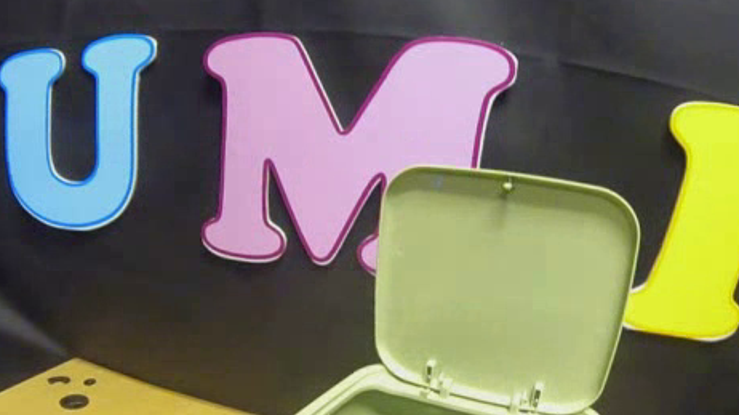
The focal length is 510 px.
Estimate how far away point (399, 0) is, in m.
0.474
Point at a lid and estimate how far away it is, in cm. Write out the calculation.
Location: (504, 260)
Edges: (377, 266), (624, 310)
Size in pixels = sqrt((624 - 377)^2 + (310 - 266)^2) = 251 px
Actual size: about 19.4 cm
Depth = focal length * actual size / size in pixels = 510 * 19.4 / 251 = 39.4 cm
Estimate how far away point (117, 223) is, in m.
0.632
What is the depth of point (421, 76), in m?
0.499
